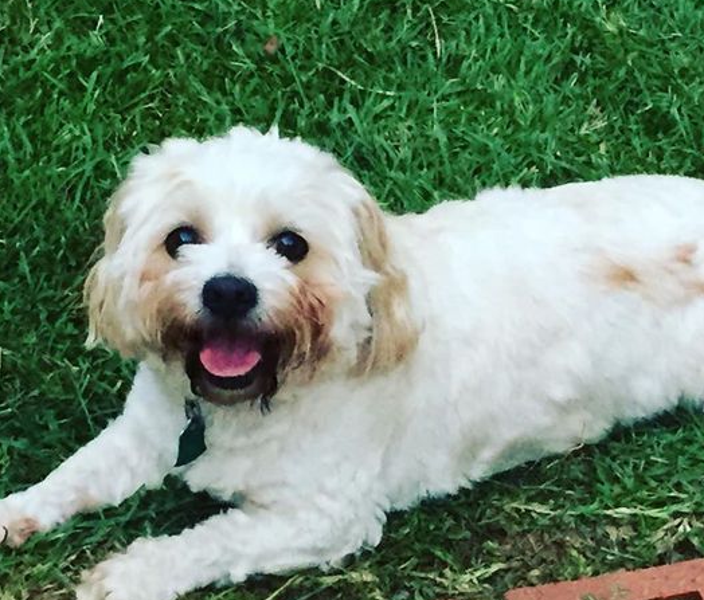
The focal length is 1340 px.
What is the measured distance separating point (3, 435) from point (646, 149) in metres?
1.90

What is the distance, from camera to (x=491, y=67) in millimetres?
3920

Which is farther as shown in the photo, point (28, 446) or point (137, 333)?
point (28, 446)

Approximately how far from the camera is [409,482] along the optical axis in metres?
2.90

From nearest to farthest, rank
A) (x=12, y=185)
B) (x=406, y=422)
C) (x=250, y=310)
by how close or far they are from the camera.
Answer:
(x=250, y=310) → (x=406, y=422) → (x=12, y=185)

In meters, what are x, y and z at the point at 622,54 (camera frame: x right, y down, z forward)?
(0.80, -0.73, 3.95)

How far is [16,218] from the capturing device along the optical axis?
341cm

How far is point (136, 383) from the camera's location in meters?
2.84

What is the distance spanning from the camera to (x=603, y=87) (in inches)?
153

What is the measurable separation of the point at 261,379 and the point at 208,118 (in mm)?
1412

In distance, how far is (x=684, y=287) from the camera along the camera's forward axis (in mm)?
2907

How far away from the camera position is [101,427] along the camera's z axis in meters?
3.08

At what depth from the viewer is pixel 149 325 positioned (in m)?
2.43

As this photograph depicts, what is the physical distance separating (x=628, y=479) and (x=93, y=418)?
1.23 metres

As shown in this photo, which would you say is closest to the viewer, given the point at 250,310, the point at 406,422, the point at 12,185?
the point at 250,310

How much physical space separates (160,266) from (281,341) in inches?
10.1

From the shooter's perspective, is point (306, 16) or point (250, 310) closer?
point (250, 310)

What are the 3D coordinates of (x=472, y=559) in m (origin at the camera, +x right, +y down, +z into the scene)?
(0.26, 0.57, 2.92)

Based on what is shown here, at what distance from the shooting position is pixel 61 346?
3.20 meters

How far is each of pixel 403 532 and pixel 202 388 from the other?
679 mm

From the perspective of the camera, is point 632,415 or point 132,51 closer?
point 632,415

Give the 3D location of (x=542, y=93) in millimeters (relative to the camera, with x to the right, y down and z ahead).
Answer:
(546, -595, 3851)

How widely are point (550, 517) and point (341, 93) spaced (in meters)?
1.46
